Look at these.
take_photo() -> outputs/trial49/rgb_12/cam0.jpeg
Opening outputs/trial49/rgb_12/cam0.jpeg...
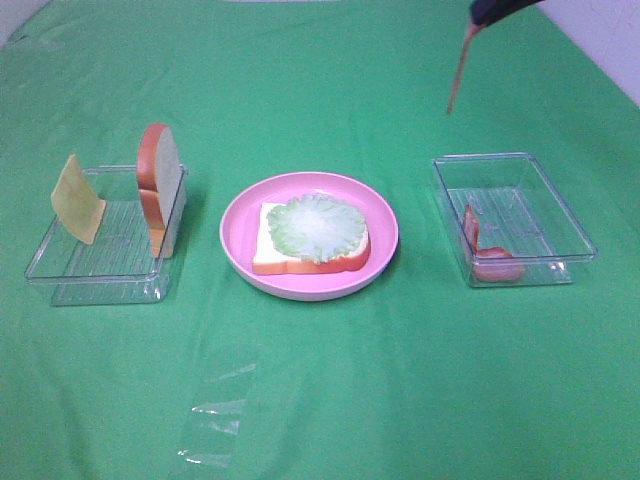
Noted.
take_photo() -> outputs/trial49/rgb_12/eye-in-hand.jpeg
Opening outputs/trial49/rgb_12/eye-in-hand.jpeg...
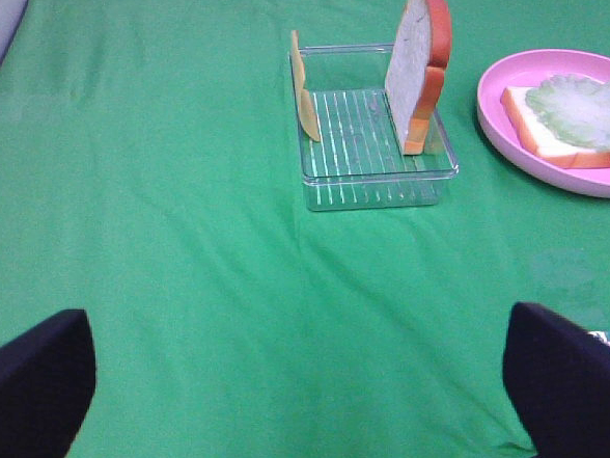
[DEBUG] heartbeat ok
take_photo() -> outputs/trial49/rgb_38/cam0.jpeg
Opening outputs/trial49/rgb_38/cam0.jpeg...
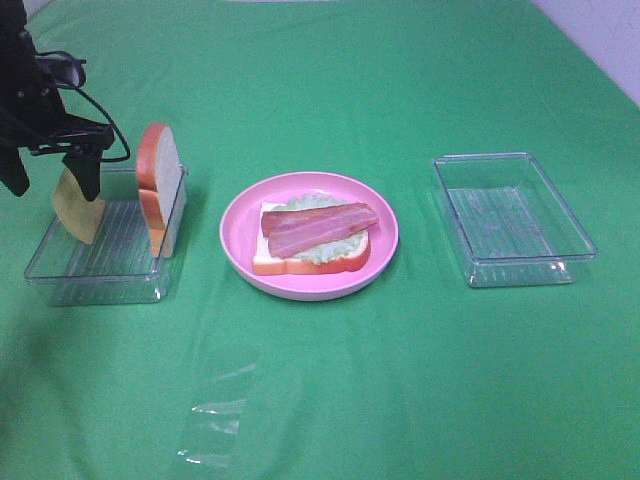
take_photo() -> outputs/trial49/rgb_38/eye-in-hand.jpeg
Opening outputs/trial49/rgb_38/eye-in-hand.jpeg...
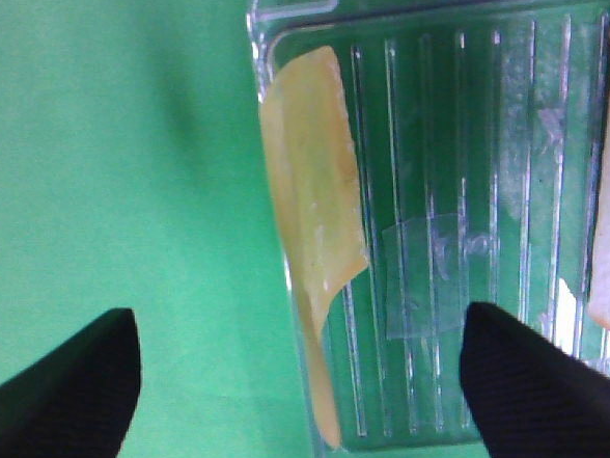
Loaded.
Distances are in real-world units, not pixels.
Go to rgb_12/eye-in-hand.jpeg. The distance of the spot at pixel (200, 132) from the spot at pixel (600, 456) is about 48cm.
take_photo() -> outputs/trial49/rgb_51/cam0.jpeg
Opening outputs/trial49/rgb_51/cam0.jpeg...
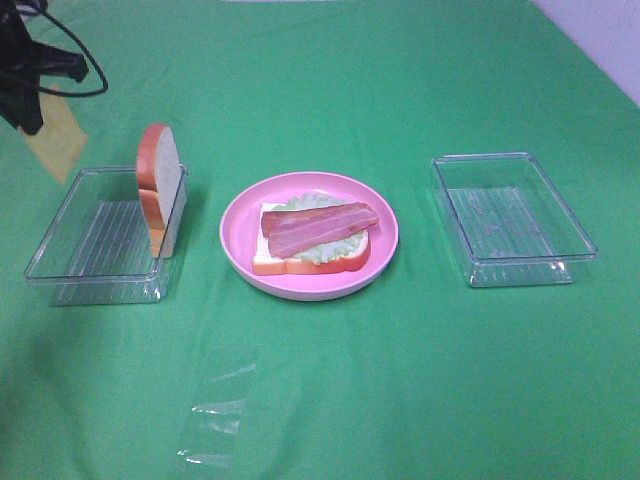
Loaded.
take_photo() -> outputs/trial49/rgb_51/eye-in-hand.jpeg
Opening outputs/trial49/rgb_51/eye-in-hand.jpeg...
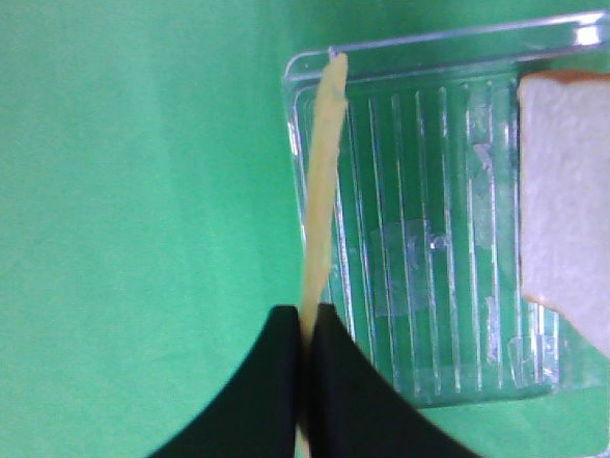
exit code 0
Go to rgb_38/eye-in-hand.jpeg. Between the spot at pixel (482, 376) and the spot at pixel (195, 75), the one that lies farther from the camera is the spot at pixel (195, 75).
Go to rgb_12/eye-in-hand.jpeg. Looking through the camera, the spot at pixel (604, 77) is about 56cm away.
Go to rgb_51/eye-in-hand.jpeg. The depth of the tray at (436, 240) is 27cm.
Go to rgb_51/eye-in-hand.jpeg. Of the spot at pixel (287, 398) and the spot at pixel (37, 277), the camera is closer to the spot at pixel (287, 398).
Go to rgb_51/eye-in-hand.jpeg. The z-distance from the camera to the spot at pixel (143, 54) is 24cm.
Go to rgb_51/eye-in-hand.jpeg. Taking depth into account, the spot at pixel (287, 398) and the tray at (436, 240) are 20cm apart.
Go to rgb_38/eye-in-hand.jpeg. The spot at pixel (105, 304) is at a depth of 20cm.
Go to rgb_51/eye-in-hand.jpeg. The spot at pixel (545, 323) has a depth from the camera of 28cm.
